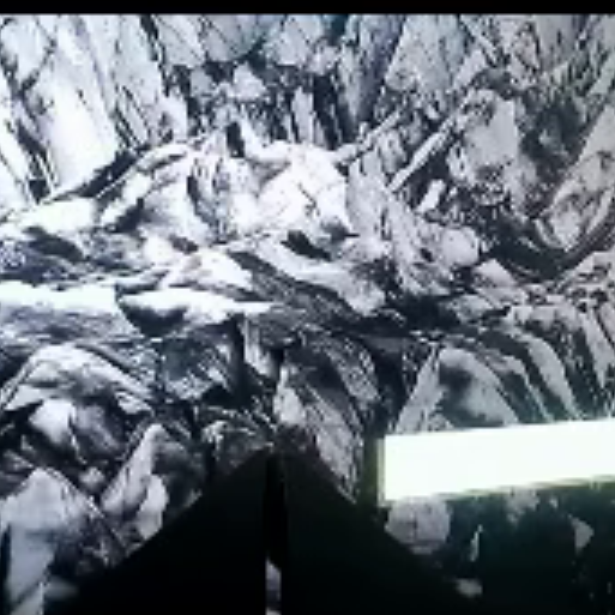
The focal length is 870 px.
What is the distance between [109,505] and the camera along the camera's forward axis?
443mm

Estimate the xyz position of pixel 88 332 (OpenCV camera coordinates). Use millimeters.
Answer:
(-114, 13, 443)

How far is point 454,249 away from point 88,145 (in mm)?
235

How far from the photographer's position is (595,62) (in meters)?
0.605

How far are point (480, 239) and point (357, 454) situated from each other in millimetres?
159

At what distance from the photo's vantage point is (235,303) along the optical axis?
480 millimetres

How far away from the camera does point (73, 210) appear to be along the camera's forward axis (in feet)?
1.449

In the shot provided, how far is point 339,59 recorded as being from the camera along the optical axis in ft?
1.693

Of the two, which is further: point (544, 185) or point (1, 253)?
point (544, 185)

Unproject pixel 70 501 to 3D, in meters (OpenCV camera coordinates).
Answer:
(-0.121, 0.100, 0.434)

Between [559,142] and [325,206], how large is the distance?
184mm

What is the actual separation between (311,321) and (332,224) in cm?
5.9

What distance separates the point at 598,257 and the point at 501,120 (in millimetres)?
118

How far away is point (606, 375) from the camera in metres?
0.603

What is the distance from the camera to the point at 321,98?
510mm

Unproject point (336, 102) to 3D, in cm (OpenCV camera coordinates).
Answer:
(1.7, -12.1, 51.4)

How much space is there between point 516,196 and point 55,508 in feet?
1.133

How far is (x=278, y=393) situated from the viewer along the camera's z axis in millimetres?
491

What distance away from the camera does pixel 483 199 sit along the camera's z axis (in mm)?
559
